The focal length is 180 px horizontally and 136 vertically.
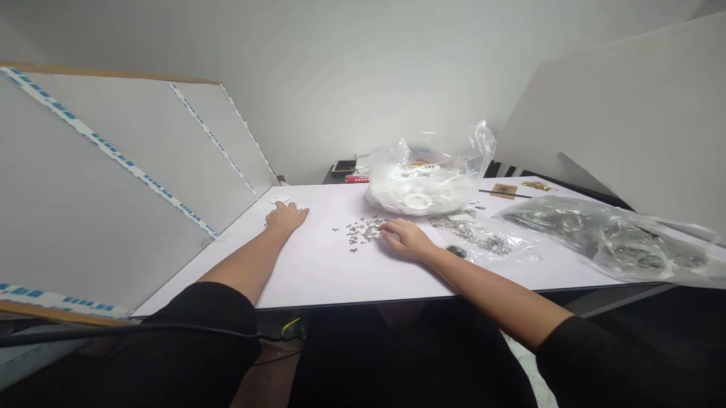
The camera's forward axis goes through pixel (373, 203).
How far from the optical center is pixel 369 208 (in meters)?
0.585

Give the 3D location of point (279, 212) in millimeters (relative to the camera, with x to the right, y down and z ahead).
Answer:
(-262, 34, 499)

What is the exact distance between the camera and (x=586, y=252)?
40.1 cm

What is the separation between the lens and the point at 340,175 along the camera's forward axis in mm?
1125

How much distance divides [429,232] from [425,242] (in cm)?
12.2

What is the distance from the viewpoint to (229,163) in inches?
21.48

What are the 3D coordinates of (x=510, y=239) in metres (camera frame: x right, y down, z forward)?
(0.296, 0.103, 0.384)

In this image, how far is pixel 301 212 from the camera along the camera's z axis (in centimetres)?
54.6

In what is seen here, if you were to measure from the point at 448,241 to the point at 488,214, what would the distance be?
209 mm

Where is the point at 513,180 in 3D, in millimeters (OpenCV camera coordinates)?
(620, -134, 789)

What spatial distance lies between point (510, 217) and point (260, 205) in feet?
2.654

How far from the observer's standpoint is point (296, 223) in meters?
0.505

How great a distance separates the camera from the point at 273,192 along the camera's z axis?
0.735 m

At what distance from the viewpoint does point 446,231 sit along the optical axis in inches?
18.55

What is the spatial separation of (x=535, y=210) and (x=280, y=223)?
2.241 feet

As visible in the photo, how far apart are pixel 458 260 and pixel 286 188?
725 mm

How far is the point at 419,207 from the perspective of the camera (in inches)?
18.10
